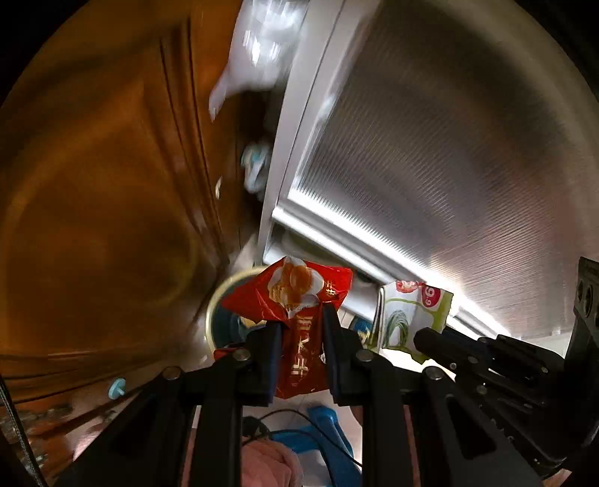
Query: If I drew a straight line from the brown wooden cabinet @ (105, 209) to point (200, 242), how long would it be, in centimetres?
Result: 20.9 centimeters
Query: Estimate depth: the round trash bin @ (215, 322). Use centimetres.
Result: 43.9 centimeters
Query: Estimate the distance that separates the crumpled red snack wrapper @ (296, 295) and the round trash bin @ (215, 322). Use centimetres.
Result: 38.9 centimeters
